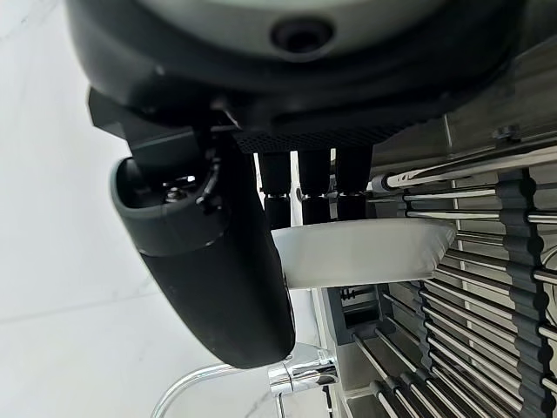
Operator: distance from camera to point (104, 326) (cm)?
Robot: 48.6 cm
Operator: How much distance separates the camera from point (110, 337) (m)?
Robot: 0.489 m
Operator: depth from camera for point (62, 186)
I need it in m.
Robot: 0.458 m
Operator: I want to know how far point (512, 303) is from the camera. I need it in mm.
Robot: 179 mm
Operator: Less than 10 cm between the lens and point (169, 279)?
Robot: Yep
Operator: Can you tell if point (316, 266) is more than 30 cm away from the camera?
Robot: Nope
